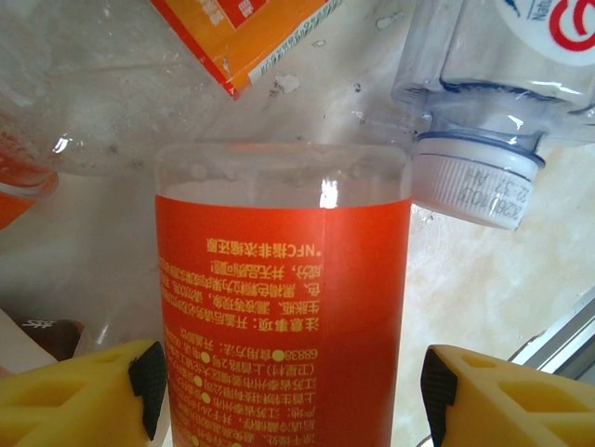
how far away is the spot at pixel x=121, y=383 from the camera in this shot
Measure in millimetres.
about 72 millimeters
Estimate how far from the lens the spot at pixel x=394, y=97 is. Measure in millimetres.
about 108 millimeters
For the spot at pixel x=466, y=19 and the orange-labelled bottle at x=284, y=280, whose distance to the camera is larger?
the spot at pixel x=466, y=19
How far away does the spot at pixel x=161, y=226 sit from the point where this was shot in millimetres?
about 71 millimeters
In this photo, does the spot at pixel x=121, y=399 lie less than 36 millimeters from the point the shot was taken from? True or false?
false
